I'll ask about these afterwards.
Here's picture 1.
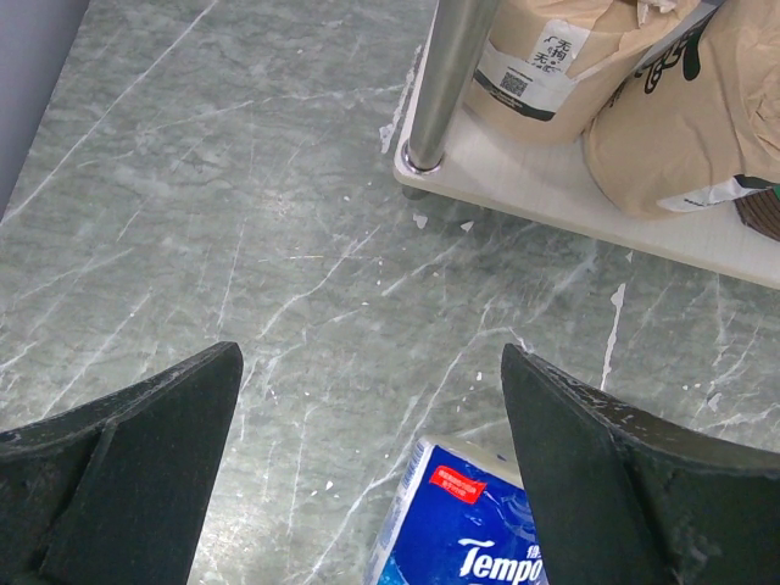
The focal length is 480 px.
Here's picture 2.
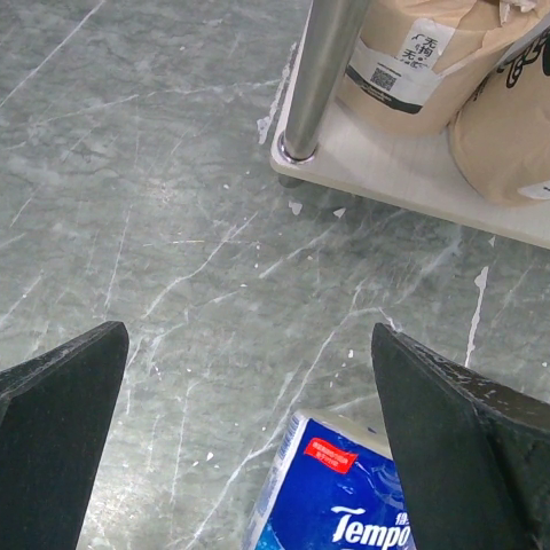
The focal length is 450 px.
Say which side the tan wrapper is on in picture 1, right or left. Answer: right
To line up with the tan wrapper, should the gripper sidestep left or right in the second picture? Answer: right
